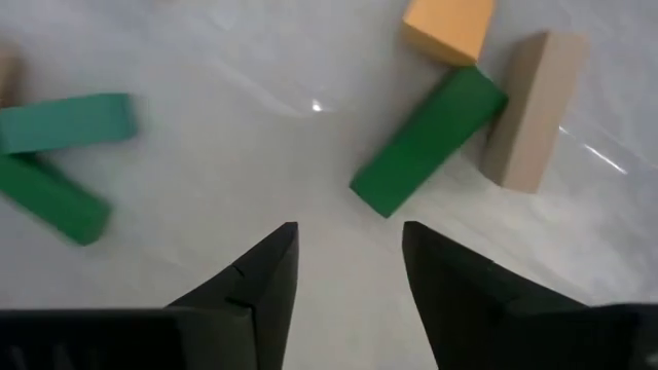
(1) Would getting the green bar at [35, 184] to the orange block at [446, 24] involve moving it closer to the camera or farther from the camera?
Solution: closer
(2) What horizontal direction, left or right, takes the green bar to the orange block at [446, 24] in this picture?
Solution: right
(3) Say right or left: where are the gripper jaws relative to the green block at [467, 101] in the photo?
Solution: left
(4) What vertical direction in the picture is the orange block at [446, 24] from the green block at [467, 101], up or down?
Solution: up
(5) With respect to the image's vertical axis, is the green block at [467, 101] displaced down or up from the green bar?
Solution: up
